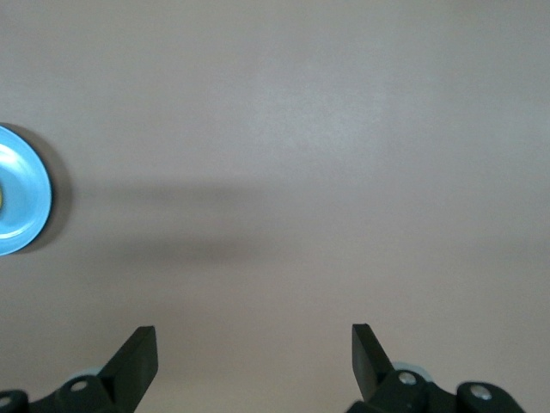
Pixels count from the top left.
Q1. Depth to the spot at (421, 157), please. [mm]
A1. That's 518 millimetres.

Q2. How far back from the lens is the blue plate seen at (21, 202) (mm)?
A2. It's roughly 500 millimetres from the lens.

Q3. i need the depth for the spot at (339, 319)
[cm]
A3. Looks like 56.0 centimetres.

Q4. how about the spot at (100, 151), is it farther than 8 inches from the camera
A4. Yes.

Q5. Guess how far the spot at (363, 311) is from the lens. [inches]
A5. Depth: 22.0 inches.

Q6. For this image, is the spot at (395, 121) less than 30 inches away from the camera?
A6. Yes.

